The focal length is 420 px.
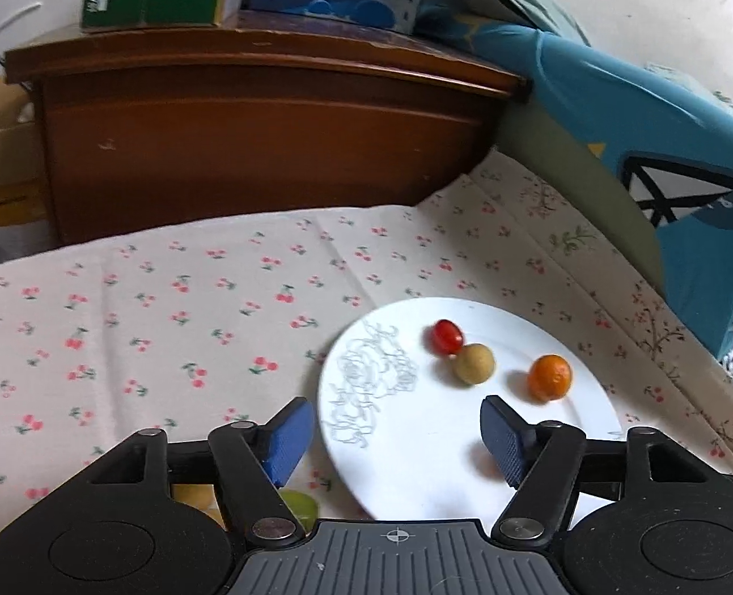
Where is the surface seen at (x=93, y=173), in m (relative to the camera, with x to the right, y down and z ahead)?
(-0.241, -0.108, 0.305)

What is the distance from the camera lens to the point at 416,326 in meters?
0.295

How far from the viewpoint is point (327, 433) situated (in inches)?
8.32

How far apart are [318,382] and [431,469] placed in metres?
0.085

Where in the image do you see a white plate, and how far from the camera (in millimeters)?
[425,466], 217 millimeters

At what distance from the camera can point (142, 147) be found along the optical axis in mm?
309

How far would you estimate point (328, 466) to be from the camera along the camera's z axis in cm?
21.1

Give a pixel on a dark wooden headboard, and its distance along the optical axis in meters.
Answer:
(262, 139), 0.347 meters

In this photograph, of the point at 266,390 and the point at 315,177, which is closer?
the point at 266,390

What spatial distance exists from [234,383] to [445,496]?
13.5 centimetres

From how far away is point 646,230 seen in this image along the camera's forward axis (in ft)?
0.907

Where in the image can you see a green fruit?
[297, 505]

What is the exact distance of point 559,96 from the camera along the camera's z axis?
338 mm

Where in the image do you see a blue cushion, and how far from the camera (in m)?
(681, 166), 0.243 m

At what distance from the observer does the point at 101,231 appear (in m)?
0.343

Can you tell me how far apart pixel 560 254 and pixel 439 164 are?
0.533 feet

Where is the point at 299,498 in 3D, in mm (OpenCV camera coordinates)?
(-32, 92, 178)

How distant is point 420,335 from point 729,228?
0.790 feet

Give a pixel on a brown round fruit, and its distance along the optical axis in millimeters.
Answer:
(475,363), 263 millimeters

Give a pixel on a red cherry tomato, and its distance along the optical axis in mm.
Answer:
(448, 335), 282 mm

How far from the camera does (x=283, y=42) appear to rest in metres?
0.280

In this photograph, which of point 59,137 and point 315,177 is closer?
point 59,137
